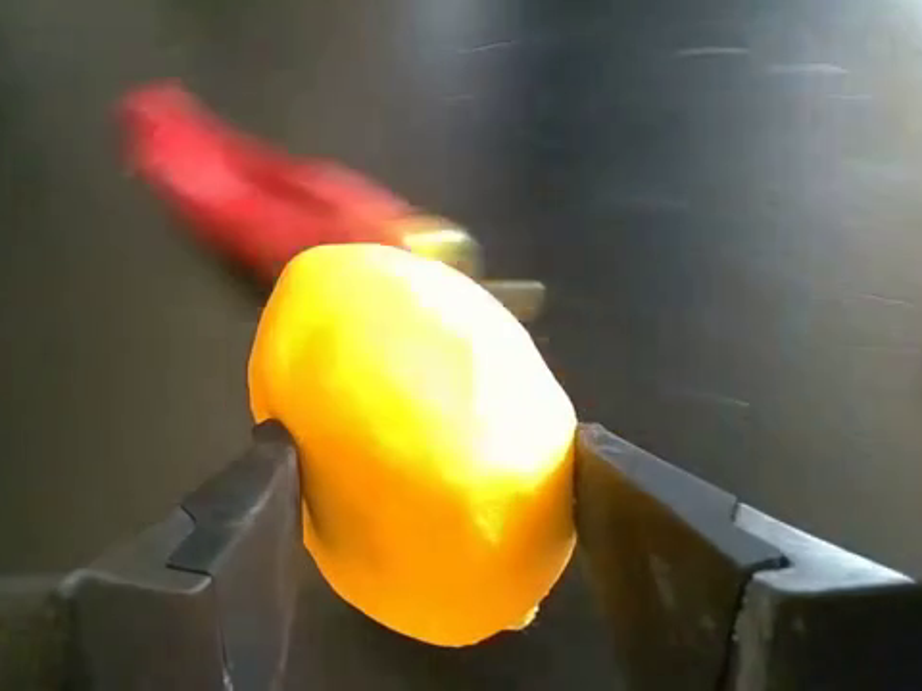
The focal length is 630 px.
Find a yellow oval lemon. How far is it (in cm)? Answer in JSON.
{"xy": [400, 375], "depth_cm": 9.5}
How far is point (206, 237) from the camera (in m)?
0.210
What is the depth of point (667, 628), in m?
0.074
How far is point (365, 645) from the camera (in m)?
0.165
